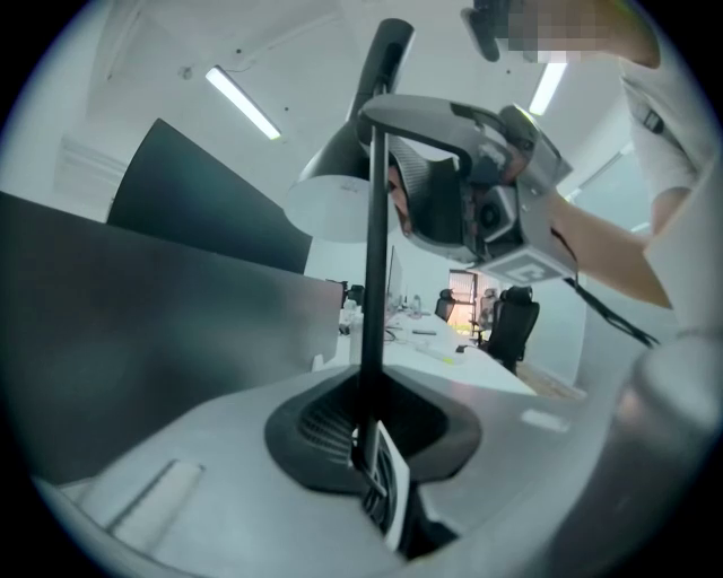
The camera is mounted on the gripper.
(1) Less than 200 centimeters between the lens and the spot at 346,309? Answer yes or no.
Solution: Yes
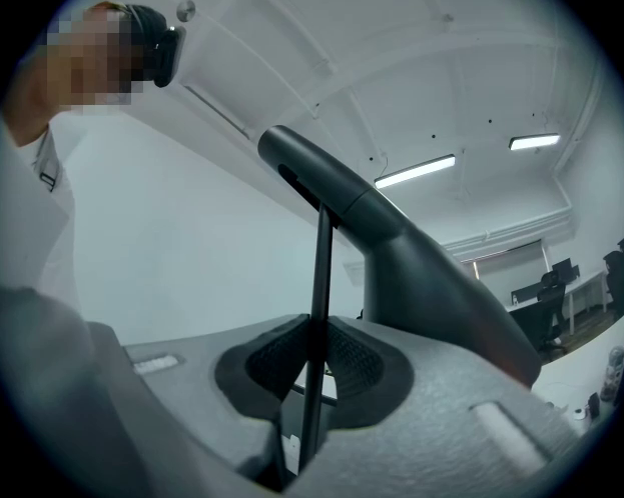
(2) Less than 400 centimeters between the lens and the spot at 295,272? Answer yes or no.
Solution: Yes
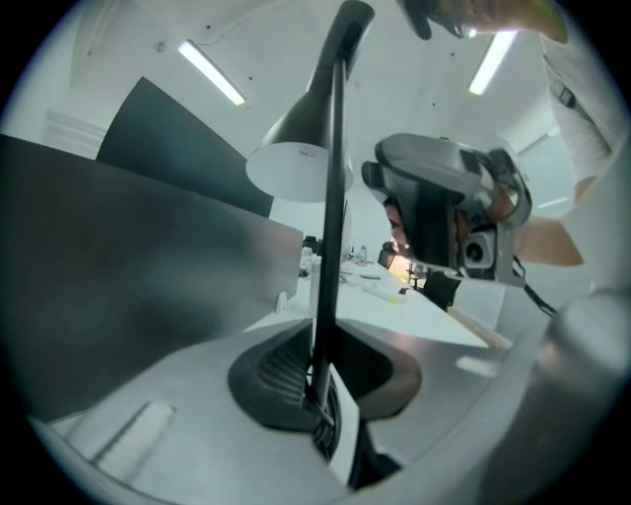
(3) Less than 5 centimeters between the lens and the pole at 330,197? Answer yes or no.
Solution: No
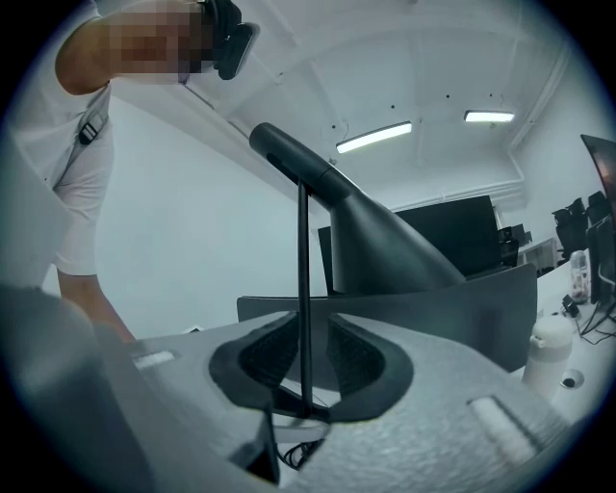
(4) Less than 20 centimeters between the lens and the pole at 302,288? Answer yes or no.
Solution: Yes
